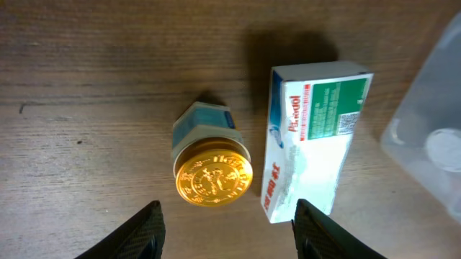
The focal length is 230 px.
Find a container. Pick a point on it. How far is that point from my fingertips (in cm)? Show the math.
Where the fingertips would meet: pixel (229, 212), depth ~ 9.5 cm
Container: pixel (210, 155), depth ~ 10.9 cm
Forward = object depth - fingertip depth = 10.9 - 9.5 = 1.4 cm
Right of the fingertips ~ -0.9 cm
Down from the fingertips ~ -2.2 cm
Total distance = sqrt(forward**2 + right**2 + down**2) = sqrt(1.4**2 + (-0.9)**2 + (-2.2)**2) = 2.8 cm
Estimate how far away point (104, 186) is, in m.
0.17
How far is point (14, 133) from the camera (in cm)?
14.1
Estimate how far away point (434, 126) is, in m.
0.20
